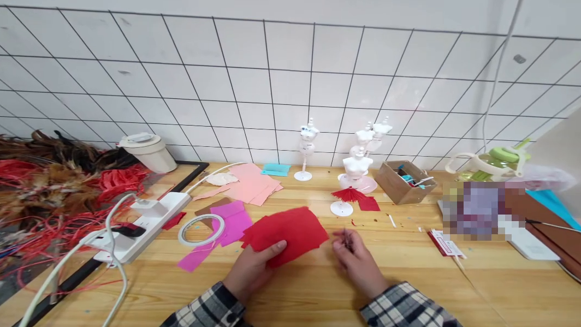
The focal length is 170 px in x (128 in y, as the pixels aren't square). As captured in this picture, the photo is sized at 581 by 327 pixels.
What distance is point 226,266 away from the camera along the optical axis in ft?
1.119

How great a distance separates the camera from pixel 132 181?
52.8cm

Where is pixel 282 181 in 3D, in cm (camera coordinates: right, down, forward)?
(-2.4, 8.1, 57.2)

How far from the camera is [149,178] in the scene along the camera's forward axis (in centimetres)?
61.5

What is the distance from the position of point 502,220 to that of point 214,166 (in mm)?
969

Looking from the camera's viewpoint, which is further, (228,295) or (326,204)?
(326,204)

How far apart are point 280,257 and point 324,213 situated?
7.98 inches

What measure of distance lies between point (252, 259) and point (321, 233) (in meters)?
0.123

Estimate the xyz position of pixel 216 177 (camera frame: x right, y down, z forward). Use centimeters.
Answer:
(-23.5, 6.0, 58.0)

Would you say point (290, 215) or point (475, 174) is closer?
point (290, 215)

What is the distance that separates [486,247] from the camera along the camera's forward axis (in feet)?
1.088

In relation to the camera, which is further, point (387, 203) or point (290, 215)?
point (387, 203)

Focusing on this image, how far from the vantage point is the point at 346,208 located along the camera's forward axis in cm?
45.5

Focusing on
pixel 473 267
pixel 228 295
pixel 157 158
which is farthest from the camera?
pixel 157 158

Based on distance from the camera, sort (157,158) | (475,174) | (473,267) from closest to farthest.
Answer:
(473,267) < (475,174) < (157,158)

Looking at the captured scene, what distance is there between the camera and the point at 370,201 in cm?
46.9

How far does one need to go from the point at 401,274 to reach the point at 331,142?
0.482 m

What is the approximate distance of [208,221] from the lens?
439 mm

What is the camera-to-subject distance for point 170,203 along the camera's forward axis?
1.496 feet

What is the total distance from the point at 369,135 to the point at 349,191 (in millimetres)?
204

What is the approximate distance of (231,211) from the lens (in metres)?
0.458

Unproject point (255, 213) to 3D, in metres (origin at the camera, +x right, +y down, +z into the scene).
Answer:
(-0.090, 0.178, 0.459)

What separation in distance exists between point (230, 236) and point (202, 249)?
0.189ft
